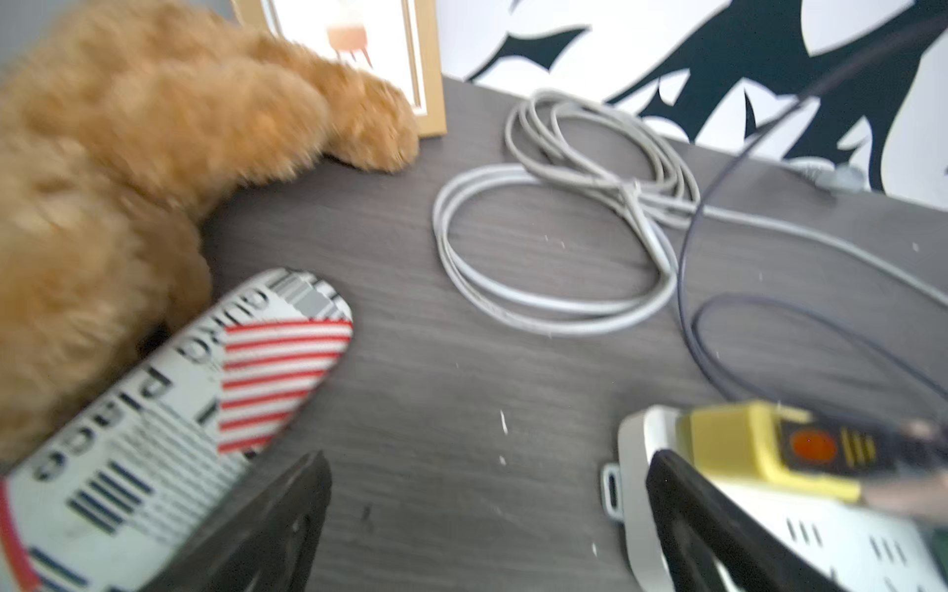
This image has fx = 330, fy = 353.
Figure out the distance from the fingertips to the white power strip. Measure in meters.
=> Around 0.186 meters, I'd say.
